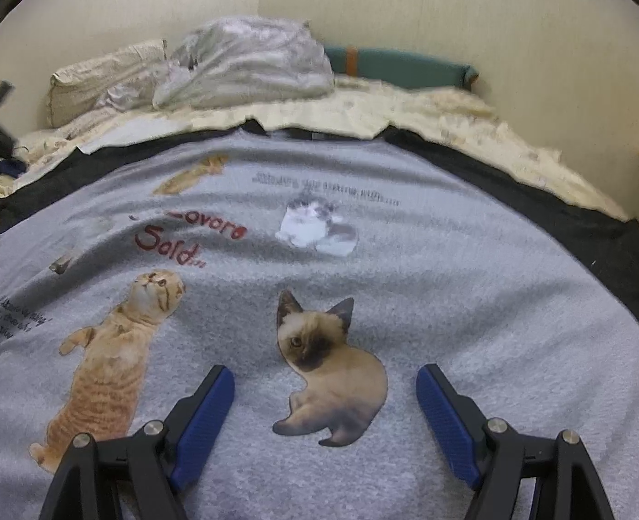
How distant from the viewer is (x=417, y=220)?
183mm

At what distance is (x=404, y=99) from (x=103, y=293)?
3.116ft

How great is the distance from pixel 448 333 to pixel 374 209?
101 mm

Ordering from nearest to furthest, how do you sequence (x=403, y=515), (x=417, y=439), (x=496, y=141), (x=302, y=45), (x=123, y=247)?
(x=403, y=515)
(x=417, y=439)
(x=123, y=247)
(x=496, y=141)
(x=302, y=45)

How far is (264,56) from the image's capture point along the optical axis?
0.70m

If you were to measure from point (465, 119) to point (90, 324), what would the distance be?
0.90 m

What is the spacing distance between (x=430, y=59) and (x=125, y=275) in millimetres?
1139

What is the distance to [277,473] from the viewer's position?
7.3 cm

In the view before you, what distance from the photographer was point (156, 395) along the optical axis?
8.8 cm

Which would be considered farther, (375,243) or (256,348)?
(375,243)

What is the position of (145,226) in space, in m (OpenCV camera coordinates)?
(-0.111, -0.024, 0.156)

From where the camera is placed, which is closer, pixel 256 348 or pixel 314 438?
pixel 314 438

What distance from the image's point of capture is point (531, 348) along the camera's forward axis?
109mm

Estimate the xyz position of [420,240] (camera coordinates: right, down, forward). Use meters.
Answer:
(0.062, -0.013, 0.166)

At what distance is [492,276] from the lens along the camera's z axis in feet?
0.47

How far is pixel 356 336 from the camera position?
4.63 inches

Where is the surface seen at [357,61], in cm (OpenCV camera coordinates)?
(14.9, -82.6, 95.2)

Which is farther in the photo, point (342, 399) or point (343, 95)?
point (343, 95)

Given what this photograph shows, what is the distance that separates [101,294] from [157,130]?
18.86 inches

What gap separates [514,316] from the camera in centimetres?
12.5

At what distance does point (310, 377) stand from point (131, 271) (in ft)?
0.38

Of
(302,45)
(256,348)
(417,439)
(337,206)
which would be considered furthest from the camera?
(302,45)

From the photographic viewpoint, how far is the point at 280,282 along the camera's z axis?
13.4 cm
